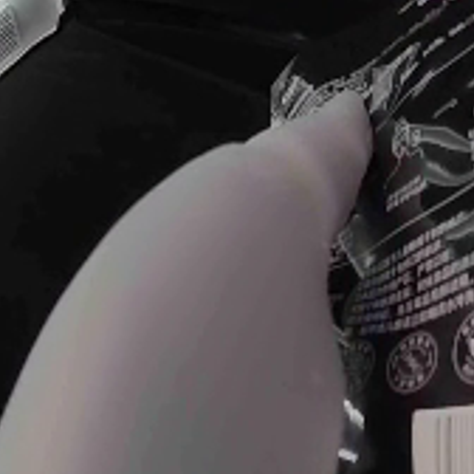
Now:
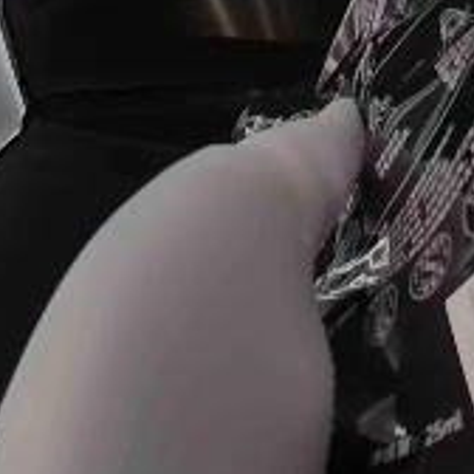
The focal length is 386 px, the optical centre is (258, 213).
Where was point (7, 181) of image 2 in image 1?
[36, 78]
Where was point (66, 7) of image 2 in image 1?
out of view
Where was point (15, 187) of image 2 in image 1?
[44, 85]
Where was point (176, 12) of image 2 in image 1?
out of view
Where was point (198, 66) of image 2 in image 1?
out of view
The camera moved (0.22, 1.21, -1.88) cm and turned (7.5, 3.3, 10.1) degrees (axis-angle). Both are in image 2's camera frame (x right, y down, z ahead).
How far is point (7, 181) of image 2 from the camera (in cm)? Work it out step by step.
Match in image 1: (36, 78)
Lens distortion: too large to triangulate
Depth ≈ 121.1 cm
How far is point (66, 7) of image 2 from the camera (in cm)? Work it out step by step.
Match in image 1: out of view, so can't triangulate
Depth ≈ 116.3 cm
